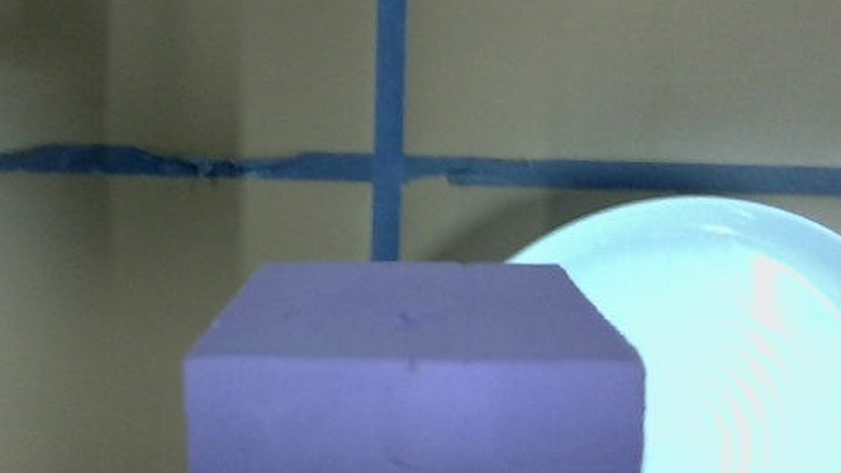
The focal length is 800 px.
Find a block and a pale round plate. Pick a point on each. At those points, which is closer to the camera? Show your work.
Block: pixel (404, 423), depth ≈ 10.9 cm
Pale round plate: pixel (758, 316), depth ≈ 26.9 cm
Compare the depths: 10.9 < 26.9
Answer: block
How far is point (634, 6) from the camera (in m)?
0.27
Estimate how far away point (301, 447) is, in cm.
11.0
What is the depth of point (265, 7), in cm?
26.6
